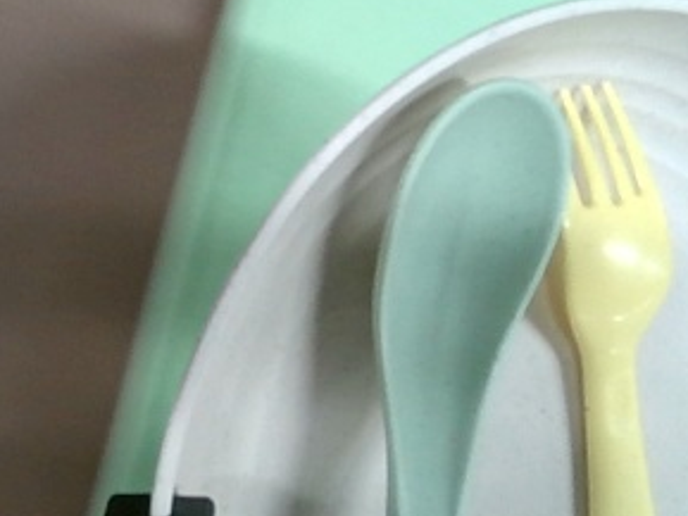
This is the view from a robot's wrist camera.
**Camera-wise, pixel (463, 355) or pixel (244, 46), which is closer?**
Pixel (463, 355)

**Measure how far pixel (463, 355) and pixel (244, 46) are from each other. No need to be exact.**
13 cm

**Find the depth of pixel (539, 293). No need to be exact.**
20 cm

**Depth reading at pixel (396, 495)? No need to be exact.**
17 cm

